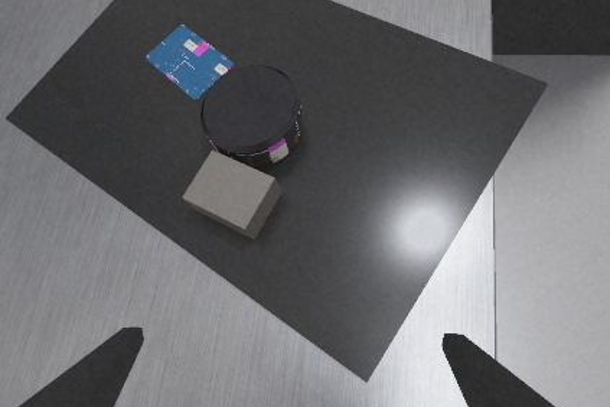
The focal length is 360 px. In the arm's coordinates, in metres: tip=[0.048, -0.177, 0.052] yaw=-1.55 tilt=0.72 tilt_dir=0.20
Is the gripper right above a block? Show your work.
Block: at (232, 194)
Where the gripper would land if lowered straight down: (321, 338)
Error right in the image ~ -0.065 m
Error up in the image ~ 0.106 m
Image right, in the arm's axes = (cos(yaw), sin(yaw)) = (cos(-1.55), sin(-1.55)) = (0.021, -1.000)
Image up, in the arm's axes = (-sin(yaw), cos(yaw)) = (1.000, 0.021)
Move = error right * image right + error up * image up = -0.065 * (0.021, -1.000) + 0.106 * (1.000, 0.021) = (0.105, 0.067) m
Goal = tip + move = (0.048, -0.177) + (0.105, 0.067) = (0.153, -0.110) m
Length of the move = sqrt(0.105**2 + 0.067**2) = 0.125 m
Lined up (within 0.02 m)? 0.125 >= 0.02, so no
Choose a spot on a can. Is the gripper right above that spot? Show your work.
Can: at (253, 116)
Where the gripper would land if lowered straight down: (321, 338)
Error right in the image ~ -0.050 m
Error up in the image ~ 0.172 m
Image right, in the arm's axes = (cos(yaw), sin(yaw)) = (cos(-1.55), sin(-1.55)) = (0.021, -1.000)
Image up, in the arm's axes = (-sin(yaw), cos(yaw)) = (1.000, 0.021)
Move = error right * image right + error up * image up = -0.050 * (0.021, -1.000) + 0.172 * (1.000, 0.021) = (0.171, 0.054) m
Goal = tip + move = (0.048, -0.177) + (0.171, 0.054) = (0.219, -0.123) m
Length of the move = sqrt(0.171**2 + 0.054**2) = 0.179 m
Lined up (within 0.02 m)? 0.179 >= 0.02, so no
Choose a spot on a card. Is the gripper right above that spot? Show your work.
Card: at (189, 61)
Where the gripper would land if lowered straight down: (321, 338)
Error right in the image ~ -0.129 m
Error up in the image ~ 0.268 m
Image right, in the arm's axes = (cos(yaw), sin(yaw)) = (cos(-1.55), sin(-1.55)) = (0.021, -1.000)
Image up, in the arm's axes = (-sin(yaw), cos(yaw)) = (1.000, 0.021)
Move = error right * image right + error up * image up = -0.129 * (0.021, -1.000) + 0.268 * (1.000, 0.021) = (0.265, 0.135) m
Goal = tip + move = (0.048, -0.177) + (0.265, 0.135) = (0.313, -0.042) m
Length of the move = sqrt(0.265**2 + 0.135**2) = 0.297 m
Lined up (within 0.02 m)? 0.297 >= 0.02, so no
